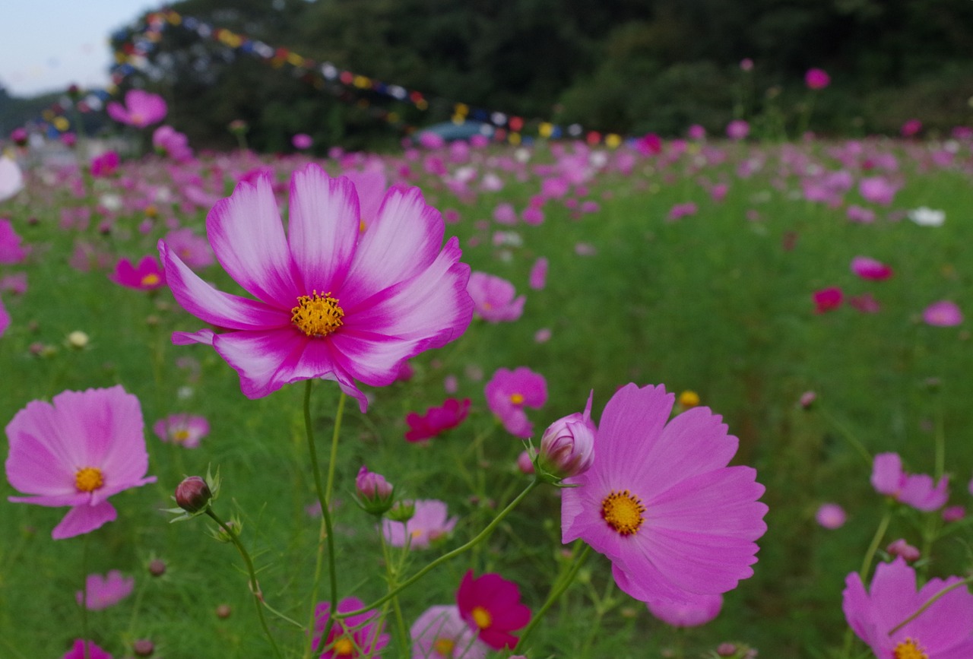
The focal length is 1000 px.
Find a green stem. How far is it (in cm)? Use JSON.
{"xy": [323, 502], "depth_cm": 22.4}
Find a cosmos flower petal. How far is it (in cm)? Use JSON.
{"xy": [254, 243], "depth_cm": 26.7}
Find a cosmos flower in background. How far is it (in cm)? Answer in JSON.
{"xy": [325, 286], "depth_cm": 28.2}
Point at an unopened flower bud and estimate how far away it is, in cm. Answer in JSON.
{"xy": [568, 445], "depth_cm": 23.6}
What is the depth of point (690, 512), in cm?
26.9
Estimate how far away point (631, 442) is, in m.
0.27
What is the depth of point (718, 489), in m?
0.27
